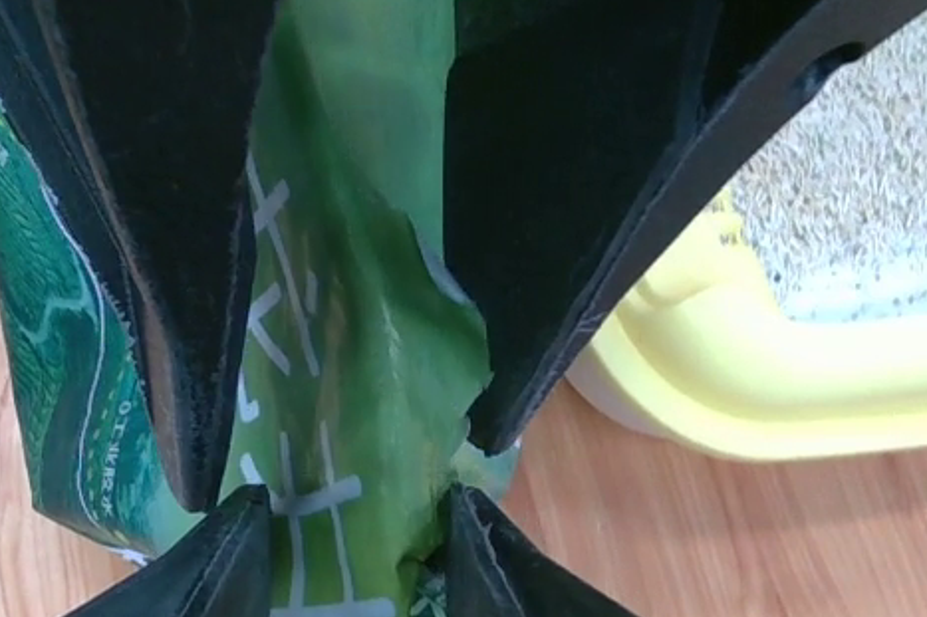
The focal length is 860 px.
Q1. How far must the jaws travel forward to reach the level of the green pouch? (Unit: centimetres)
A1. 0.5 cm.

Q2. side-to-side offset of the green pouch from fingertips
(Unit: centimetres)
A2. 0.8 cm to the right.

